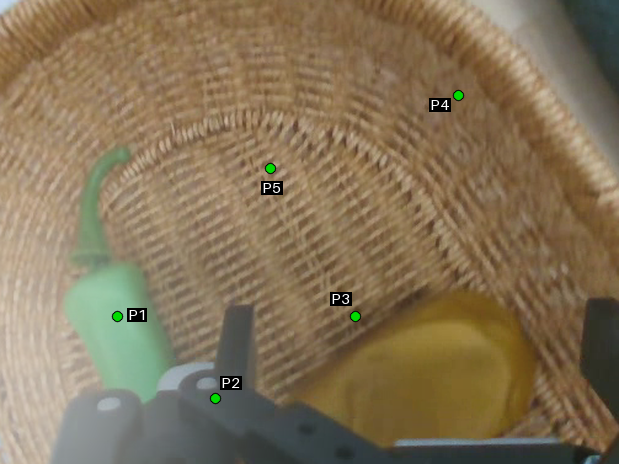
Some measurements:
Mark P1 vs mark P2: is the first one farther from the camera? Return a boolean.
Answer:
True
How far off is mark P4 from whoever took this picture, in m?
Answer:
It's about 0.249 meters away.
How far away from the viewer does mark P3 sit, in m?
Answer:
Close to 0.283 meters.
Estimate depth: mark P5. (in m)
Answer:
I'd say 0.293 meters.
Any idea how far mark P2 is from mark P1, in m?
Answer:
Best guess: 0.148 meters.
